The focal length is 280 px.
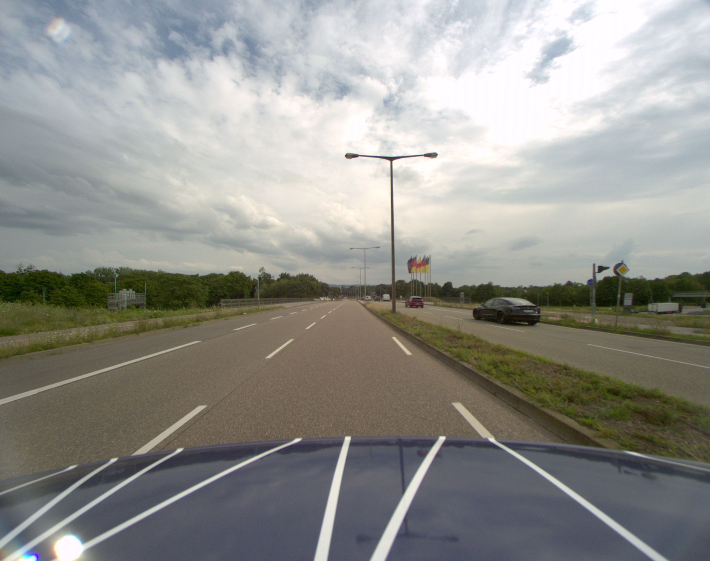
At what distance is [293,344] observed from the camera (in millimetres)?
9450

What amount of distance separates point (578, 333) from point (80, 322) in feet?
78.1

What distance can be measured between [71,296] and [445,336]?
102 metres

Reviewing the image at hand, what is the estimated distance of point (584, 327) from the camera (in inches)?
534

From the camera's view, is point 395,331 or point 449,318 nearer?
point 395,331

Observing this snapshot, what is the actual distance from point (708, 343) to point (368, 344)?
11.1 meters

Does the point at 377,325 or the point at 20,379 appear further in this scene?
the point at 377,325

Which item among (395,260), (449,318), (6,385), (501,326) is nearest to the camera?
(6,385)

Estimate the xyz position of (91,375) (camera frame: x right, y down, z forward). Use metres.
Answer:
(-6.11, 2.19, 6.19)

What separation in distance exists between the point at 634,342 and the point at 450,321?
7965 mm

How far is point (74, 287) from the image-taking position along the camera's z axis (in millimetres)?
74800

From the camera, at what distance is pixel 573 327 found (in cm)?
1407

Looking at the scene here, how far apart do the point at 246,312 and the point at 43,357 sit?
15683 millimetres

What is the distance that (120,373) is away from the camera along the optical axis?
6.23 metres

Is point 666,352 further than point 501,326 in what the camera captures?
No

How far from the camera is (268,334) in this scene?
12.1 metres

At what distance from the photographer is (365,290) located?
52225 mm

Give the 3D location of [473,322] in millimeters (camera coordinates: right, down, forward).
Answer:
(6821, 2448, 16211)

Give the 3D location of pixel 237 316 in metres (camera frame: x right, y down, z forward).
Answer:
(-9.33, 2.85, 21.73)

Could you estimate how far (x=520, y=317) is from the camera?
528 inches

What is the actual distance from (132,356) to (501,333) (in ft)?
43.6

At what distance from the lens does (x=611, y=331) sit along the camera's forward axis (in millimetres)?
12319

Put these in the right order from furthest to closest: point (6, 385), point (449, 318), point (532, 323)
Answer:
point (449, 318)
point (532, 323)
point (6, 385)
